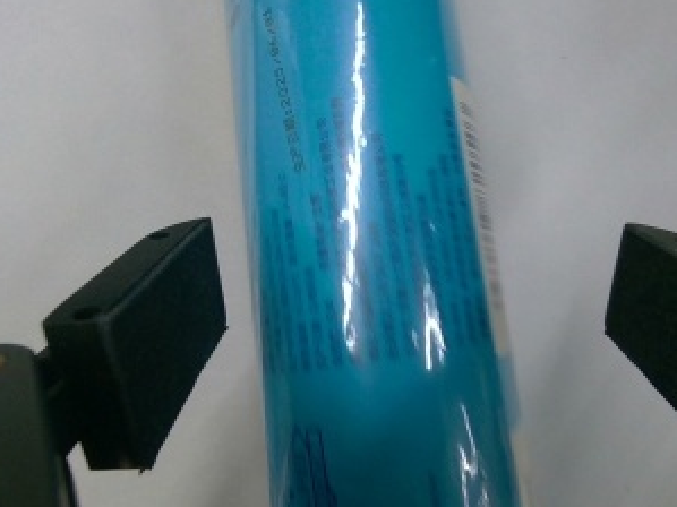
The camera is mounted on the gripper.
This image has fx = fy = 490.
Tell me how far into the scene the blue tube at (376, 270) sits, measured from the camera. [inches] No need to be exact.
4 inches.

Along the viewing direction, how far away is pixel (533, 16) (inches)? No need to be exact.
6 inches.

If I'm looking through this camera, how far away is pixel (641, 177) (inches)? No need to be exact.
6 inches.

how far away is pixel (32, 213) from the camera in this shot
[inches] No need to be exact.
6 inches.

